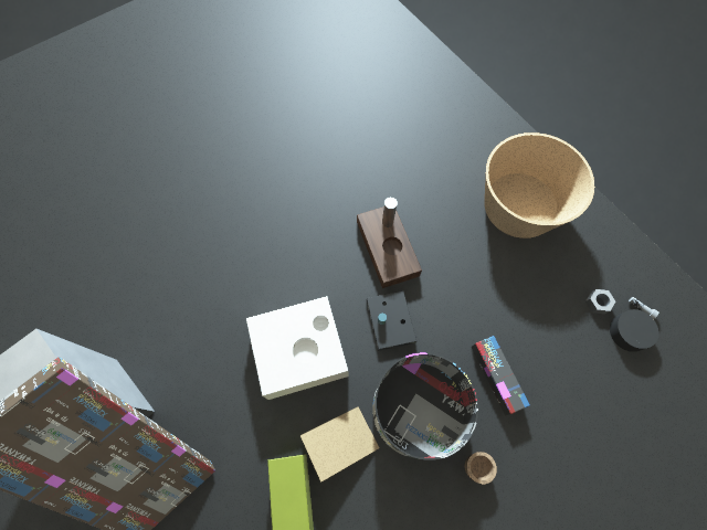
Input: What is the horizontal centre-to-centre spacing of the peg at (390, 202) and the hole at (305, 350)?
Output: Approximately 19.0 centimetres.
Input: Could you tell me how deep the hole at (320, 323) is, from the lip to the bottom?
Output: Approximately 1.1 centimetres.
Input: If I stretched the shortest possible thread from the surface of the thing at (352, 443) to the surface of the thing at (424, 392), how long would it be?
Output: Approximately 0.7 centimetres.
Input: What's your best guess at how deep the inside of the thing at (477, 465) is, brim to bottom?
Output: Approximately 1.5 centimetres.
